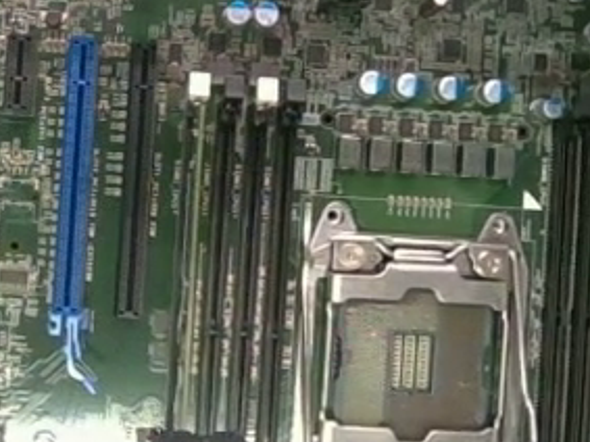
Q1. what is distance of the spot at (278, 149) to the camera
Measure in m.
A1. approximately 0.275 m

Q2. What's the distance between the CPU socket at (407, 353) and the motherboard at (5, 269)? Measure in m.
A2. approximately 0.137 m

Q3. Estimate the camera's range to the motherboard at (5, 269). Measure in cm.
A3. approximately 26.6 cm

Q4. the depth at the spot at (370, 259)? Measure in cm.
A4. approximately 28.4 cm

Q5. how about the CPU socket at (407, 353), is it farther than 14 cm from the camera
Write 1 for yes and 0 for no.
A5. 1

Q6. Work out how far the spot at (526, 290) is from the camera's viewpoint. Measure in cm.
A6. approximately 29.4 cm

